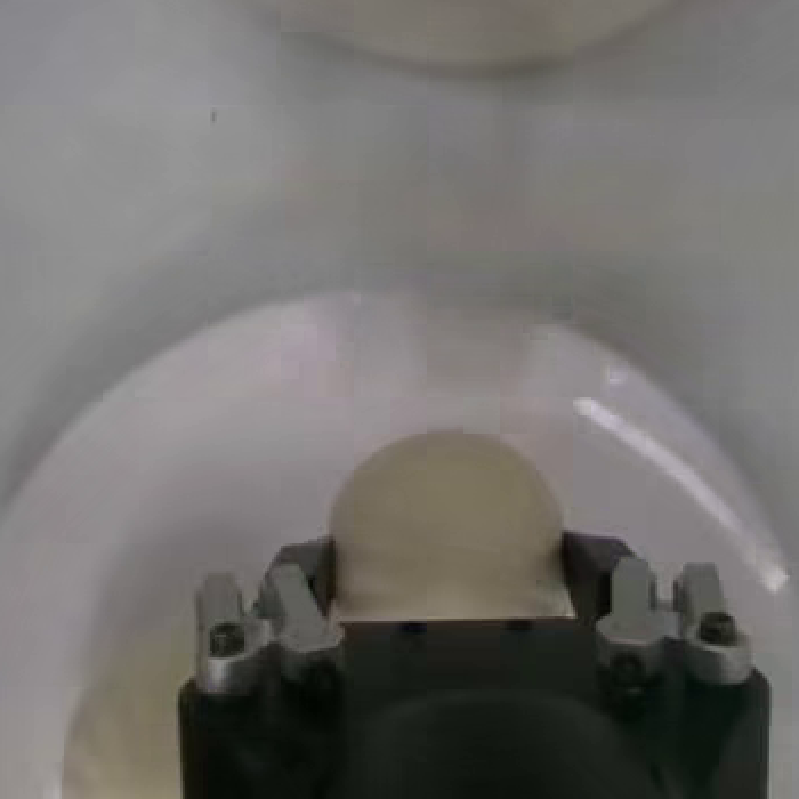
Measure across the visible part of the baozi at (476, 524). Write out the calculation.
True size ≈ 7.2 cm
Edge pixels: (329, 528), (562, 522)
Size in pixels = √((562 - 329)² + (528 - 522)²) = 233 px
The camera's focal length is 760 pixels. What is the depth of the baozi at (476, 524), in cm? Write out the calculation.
Depth = focal length · true size / size in pixels = 760 · 7.2 / 233 = 23.5 cm
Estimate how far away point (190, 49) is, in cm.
35.7
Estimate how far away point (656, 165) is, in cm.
36.6
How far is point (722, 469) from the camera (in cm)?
35.0
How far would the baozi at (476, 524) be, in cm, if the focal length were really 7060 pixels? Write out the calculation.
Depth = focal length · true size / size in pixels = 7060 · 7.2 / 233 = 218.2 cm
